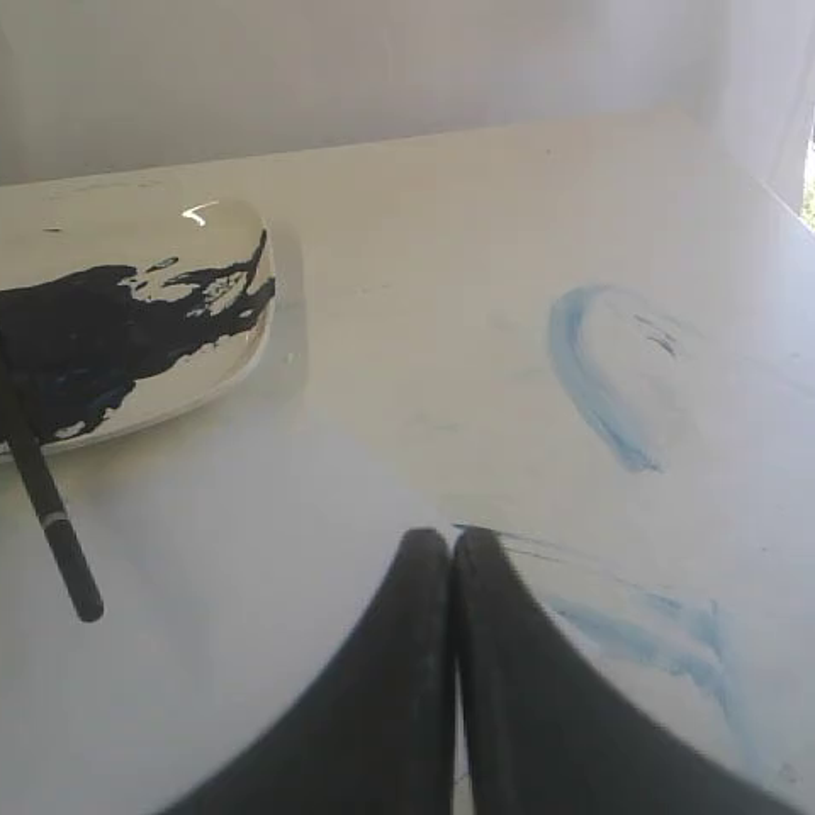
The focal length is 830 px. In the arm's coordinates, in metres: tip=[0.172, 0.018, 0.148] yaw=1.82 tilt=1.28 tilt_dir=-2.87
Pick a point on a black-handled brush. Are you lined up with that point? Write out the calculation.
Black-handled brush: pixel (38, 484)
Going straight down, the gripper lands: below the picture
Gap right in the picture ~ -0.173 m
Gap up in the picture ~ 0.176 m
Picture right, in the arm's axes = (cos(yaw), sin(yaw)) = (cos(1.82), sin(1.82)) = (-0.247, 0.969)
Picture up, in the arm's axes = (-sin(yaw), cos(yaw)) = (-0.969, -0.247)
Move = gap right * picture right + gap up * picture up = -0.173 * (-0.247, 0.969) + 0.176 * (-0.969, -0.247) = (-0.128, -0.211) m
New position = tip + move = (0.172, 0.018) + (-0.128, -0.211) = (0.044, -0.193) m
Length of the move = sqrt((-0.128)**2 + (-0.211)**2) = 0.247 m
Lined up (within 0.02 m)? 0.247 >= 0.02, so no
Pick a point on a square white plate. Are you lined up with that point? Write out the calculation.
Square white plate: pixel (218, 364)
Going straight down, the gripper lands: below the picture
Gap right in the picture ~ -0.118 m
Gap up in the picture ~ 0.265 m
Picture right, in the arm's axes = (cos(yaw), sin(yaw)) = (cos(1.82), sin(1.82)) = (-0.247, 0.969)
Picture up, in the arm's axes = (-sin(yaw), cos(yaw)) = (-0.969, -0.247)
Move = gap right * picture right + gap up * picture up = -0.118 * (-0.247, 0.969) + 0.265 * (-0.969, -0.247) = (-0.228, -0.180) m
New position = tip + move = (0.172, 0.018) + (-0.228, -0.180) = (-0.056, -0.162) m
Length of the move = sqrt((-0.228)**2 + (-0.180)**2) = 0.290 m
Lined up (within 0.02 m)? 0.290 >= 0.02, so no
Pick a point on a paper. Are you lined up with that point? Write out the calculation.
Paper: pixel (235, 579)
Going straight down, the gripper lands: below the picture
Gap right in the picture ~ -0.085 m
Gap up in the picture ~ 0.131 m
Picture right, in the arm's axes = (cos(yaw), sin(yaw)) = (cos(1.82), sin(1.82)) = (-0.247, 0.969)
Picture up, in the arm's axes = (-sin(yaw), cos(yaw)) = (-0.969, -0.247)
Move = gap right * picture right + gap up * picture up = -0.085 * (-0.247, 0.969) + 0.131 * (-0.969, -0.247) = (-0.106, -0.115) m
New position = tip + move = (0.172, 0.018) + (-0.106, -0.115) = (0.066, -0.097) m
Length of the move = sqrt((-0.106)**2 + (-0.115)**2) = 0.156 m
Lined up (within 0.02 m)? 0.156 >= 0.02, so no
